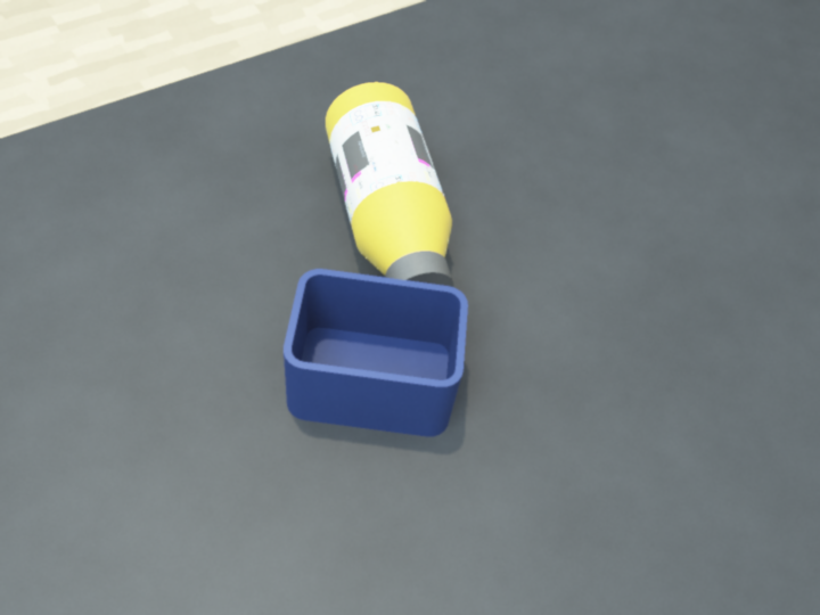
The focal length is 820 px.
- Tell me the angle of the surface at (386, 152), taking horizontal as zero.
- approx. 8 deg
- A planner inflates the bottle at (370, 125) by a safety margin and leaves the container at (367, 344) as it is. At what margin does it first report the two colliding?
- approx. 0.005 metres
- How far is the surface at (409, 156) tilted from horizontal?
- approx. 18 deg
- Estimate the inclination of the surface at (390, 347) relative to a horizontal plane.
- approx. 0 deg
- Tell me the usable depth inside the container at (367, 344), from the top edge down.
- approx. 0.041 metres
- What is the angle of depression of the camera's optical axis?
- approx. 54 deg
